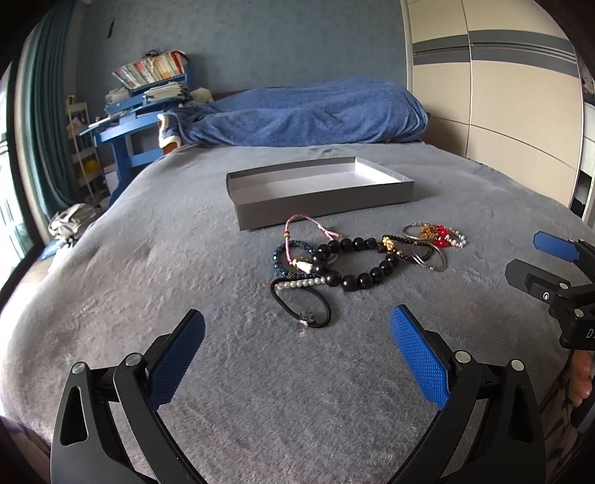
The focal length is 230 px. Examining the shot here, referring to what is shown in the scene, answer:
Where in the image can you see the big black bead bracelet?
(355, 263)

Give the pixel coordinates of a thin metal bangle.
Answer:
(429,255)

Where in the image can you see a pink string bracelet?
[309,232]

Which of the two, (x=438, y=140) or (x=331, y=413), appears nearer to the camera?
(x=331, y=413)

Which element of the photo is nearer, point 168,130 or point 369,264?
point 369,264

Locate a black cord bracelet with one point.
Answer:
(302,303)

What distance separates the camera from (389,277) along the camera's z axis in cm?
20.3

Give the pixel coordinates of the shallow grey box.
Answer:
[319,192]

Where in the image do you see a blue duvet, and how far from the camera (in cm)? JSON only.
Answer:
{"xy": [305, 117], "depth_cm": 97.4}

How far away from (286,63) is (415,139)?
3.972 ft

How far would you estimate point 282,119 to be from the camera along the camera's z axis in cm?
97.3

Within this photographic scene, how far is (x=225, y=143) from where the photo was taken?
97.9cm

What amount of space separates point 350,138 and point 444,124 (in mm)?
1083

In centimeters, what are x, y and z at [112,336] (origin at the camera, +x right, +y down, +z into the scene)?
(-16.5, 8.0, 14.2)

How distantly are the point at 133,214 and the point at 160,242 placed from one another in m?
0.151

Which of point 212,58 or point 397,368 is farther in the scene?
point 212,58

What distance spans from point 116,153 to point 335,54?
1.972 metres

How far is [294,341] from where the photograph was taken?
15.2 centimetres

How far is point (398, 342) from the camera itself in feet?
0.325

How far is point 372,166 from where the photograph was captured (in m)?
0.444

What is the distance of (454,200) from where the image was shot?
369mm

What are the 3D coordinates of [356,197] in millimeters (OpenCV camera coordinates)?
(84, -70, 315)

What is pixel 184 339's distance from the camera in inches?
3.35
